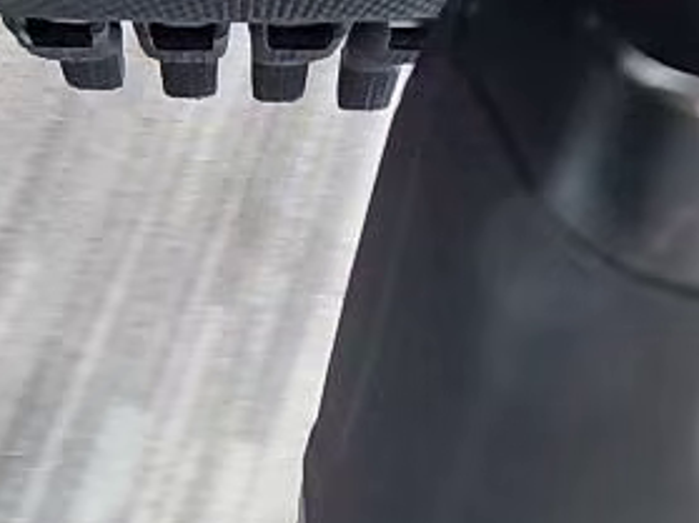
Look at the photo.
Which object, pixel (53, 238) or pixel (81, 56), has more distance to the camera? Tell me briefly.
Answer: Farther: pixel (53, 238)
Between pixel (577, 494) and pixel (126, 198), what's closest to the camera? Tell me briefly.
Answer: Pixel (577, 494), by the look of it.
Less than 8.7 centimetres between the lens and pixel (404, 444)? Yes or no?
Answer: Yes.
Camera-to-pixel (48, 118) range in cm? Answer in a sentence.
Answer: I'd estimate 60.7 centimetres.
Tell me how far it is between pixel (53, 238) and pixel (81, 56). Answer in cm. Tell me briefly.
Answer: ~52.9 centimetres
